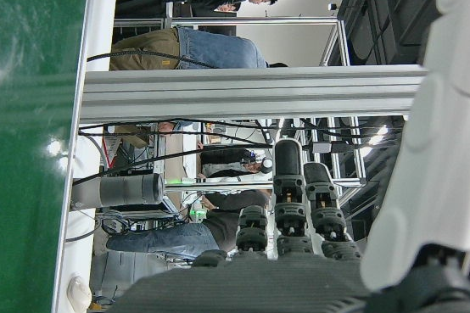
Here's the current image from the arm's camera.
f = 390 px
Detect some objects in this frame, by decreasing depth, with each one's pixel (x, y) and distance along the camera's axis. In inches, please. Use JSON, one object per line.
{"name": "gray cylindrical device", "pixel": [102, 192], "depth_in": 34.7}
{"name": "aluminum profile beam", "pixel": [368, 90], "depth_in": 18.7}

